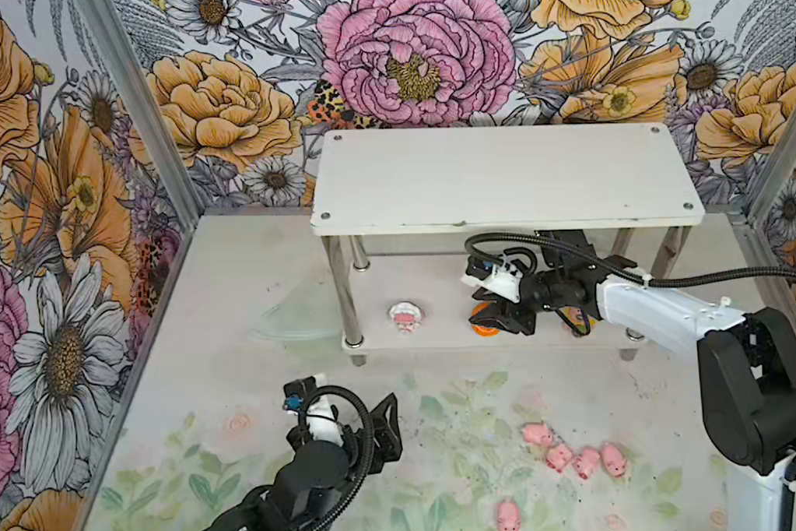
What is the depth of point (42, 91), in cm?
80.4
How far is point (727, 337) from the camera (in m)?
0.55
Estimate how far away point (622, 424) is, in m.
0.94
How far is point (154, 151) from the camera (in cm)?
109.1
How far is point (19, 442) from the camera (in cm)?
76.5
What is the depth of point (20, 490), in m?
0.77
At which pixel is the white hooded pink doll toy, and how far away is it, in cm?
(405, 316), 92.2 cm
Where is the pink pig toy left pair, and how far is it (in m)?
(557, 457), 0.874 m
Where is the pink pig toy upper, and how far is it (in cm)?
(538, 434), 90.0 cm
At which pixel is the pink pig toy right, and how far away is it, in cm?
(610, 455), 88.3 cm
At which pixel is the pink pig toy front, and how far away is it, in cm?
(508, 517), 82.6 cm
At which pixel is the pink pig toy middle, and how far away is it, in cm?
(586, 462), 87.0 cm
